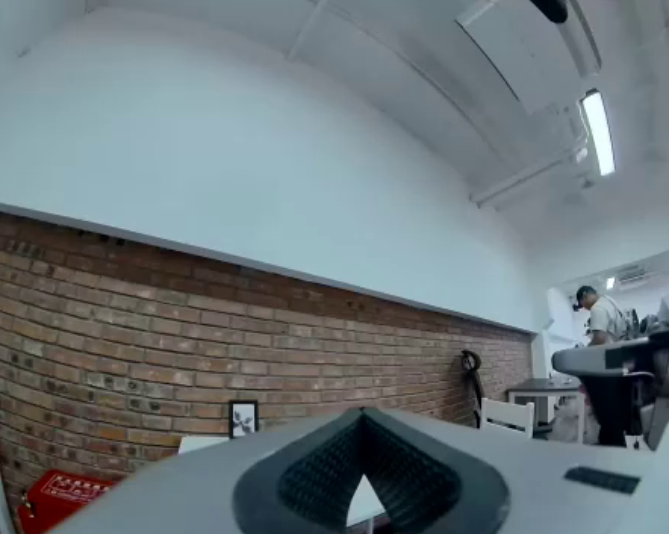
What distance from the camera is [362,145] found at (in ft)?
4.917

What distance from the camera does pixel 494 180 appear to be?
241.8 centimetres

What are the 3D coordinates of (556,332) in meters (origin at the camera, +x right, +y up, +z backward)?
(3.687, -1.016, -2.701)

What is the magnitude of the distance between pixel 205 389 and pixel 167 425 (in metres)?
0.199

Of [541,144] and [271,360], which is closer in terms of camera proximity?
[271,360]

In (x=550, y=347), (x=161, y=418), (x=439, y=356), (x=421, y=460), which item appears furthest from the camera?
(x=550, y=347)

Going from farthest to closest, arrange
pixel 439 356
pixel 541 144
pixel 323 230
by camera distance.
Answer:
pixel 541 144 → pixel 439 356 → pixel 323 230

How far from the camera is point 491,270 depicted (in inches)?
79.03

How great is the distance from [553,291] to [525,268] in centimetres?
108.0

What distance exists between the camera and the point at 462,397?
1400 mm

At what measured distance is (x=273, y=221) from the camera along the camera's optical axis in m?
0.969

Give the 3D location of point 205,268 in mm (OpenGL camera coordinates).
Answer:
(-539, 1, -897)

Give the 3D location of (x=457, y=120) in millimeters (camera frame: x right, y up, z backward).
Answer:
(1152, 1457, -1847)

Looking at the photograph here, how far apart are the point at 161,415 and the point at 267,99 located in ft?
5.347

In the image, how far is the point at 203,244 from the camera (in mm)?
792

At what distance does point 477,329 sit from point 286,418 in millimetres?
1780

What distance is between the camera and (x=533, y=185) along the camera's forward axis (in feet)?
7.409

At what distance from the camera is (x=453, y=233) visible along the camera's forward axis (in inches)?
69.82

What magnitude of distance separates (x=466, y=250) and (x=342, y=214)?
4.250 feet

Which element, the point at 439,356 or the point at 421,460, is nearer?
the point at 421,460

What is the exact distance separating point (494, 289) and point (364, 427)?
2401 mm

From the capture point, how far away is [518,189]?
1.944m
